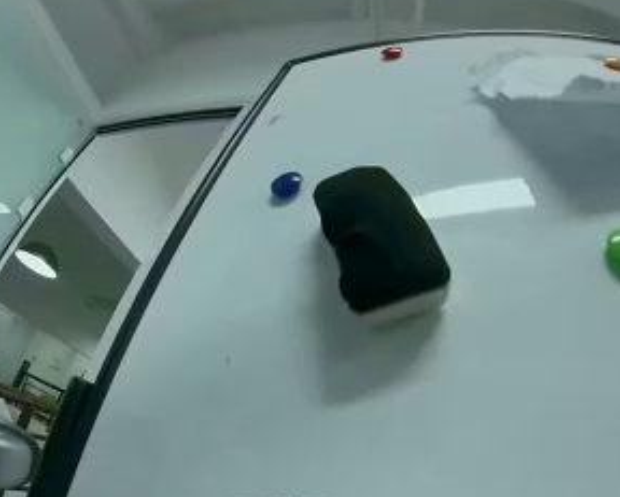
How distant is the spot at pixel <377, 412> from the spot at pixel <201, 140>, in centimeters?
153
Please compare the spot at pixel <485, 239> and the spot at pixel <201, 140> and say which is nearer to the camera.
spot at pixel <485, 239>
Find the distance between the spot at pixel <317, 106> and the camera. Answer in centimeters.
46
What's the camera depth reading for the spot at pixel <149, 418>, in centimeters?
19
What's the range from the camera to the spot at pixel <222, 325>, in centimeters?
23
Please tell me the depth of the spot at pixel <220, 371> as seen from the camera. Answer in centimeters.
20
What is the depth value of the spot at pixel <377, 412>, in centimeters?
15
